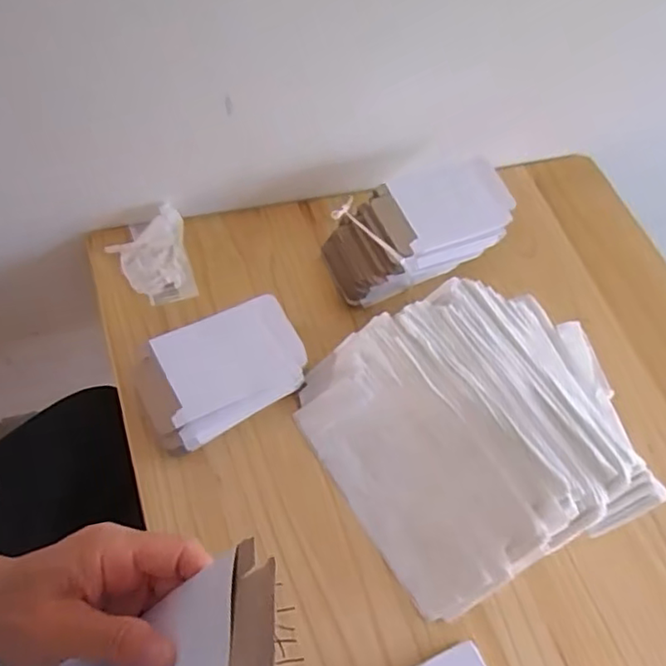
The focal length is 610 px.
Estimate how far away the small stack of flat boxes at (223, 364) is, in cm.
67.8
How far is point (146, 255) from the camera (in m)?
0.763
